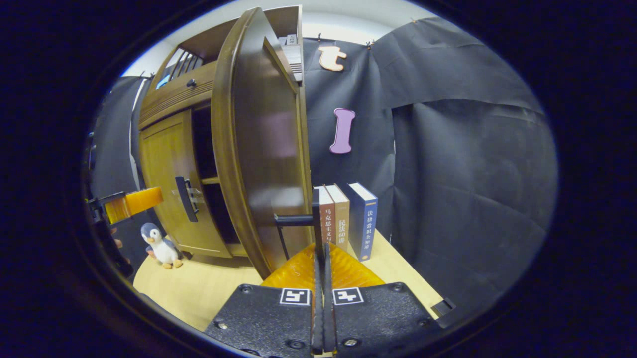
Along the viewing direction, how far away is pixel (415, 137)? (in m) approximately 0.734 m
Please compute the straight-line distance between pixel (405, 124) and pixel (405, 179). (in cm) approximately 39.2 cm
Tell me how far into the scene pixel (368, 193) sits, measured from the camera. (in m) approximately 0.482 m
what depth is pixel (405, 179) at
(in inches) approximately 36.4 in
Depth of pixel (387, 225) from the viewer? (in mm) approximately 1178 mm
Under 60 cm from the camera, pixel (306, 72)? no
